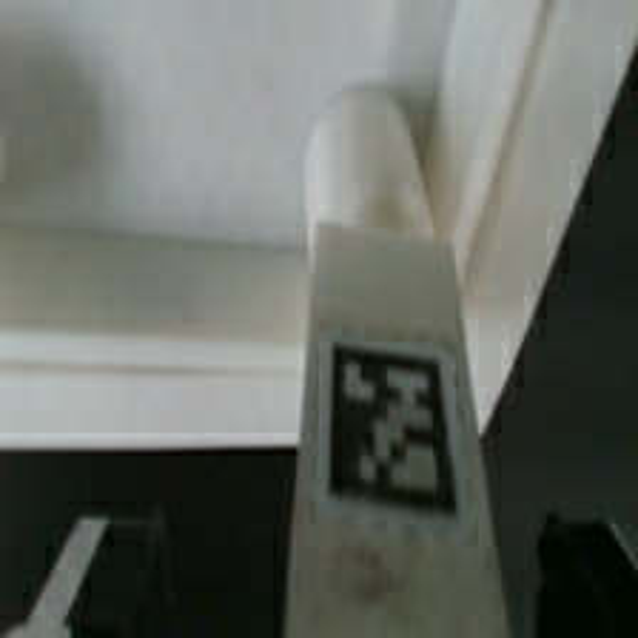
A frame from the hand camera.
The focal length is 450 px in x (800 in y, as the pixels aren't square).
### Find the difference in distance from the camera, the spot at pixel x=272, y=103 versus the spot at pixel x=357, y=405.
45 mm.

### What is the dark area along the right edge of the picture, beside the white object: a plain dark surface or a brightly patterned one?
A plain dark surface

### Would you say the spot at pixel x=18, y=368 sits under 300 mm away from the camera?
Yep.

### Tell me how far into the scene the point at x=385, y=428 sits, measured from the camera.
78 mm.

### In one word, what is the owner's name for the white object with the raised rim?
Unknown

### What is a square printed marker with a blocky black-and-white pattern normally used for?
It lets a camera identify an object and work out its position and orientation.

